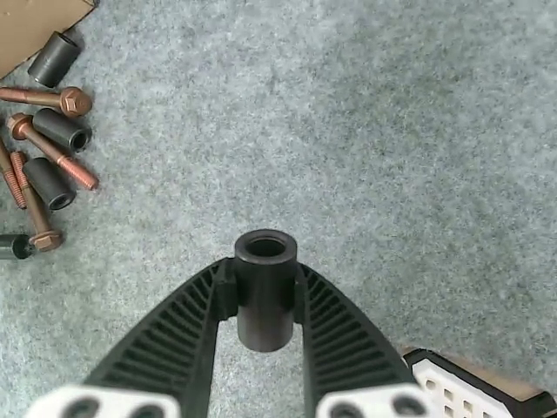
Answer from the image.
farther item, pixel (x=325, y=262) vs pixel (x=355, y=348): pixel (x=325, y=262)
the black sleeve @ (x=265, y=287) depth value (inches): 5
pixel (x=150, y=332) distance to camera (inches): 4
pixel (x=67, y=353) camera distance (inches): 11
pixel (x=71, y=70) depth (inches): 11
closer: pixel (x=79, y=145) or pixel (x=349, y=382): pixel (x=349, y=382)
